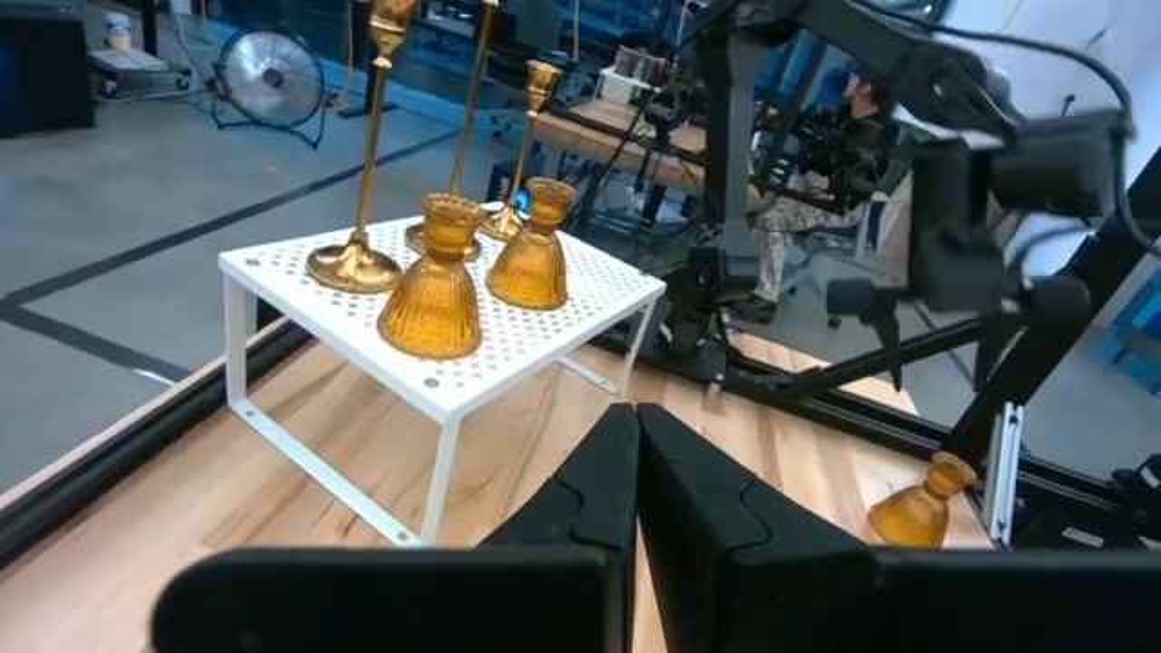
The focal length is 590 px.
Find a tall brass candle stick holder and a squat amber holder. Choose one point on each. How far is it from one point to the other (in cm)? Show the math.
Tall brass candle stick holder: pixel (352, 269), depth: about 43.5 cm
Squat amber holder: pixel (429, 318), depth: about 38.8 cm
Difference in the image plane: about 7.9 cm
Depth difference = 43.5 - 38.8 = 4.7 cm
Distance = sqrt(difference in the image plane^2 + depth difference^2) = sqrt(7.9^2 + 4.7^2) = 9.2 cm
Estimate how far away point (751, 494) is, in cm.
7.0
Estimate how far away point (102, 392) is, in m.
1.535
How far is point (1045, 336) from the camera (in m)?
0.637
